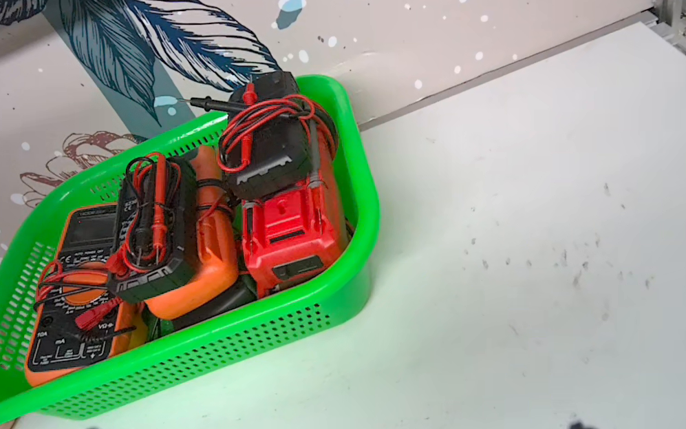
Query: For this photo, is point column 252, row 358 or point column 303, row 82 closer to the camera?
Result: Point column 252, row 358.
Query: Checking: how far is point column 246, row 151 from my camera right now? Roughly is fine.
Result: Approx. 35 cm.
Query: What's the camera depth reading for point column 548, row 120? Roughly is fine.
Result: Approx. 46 cm.
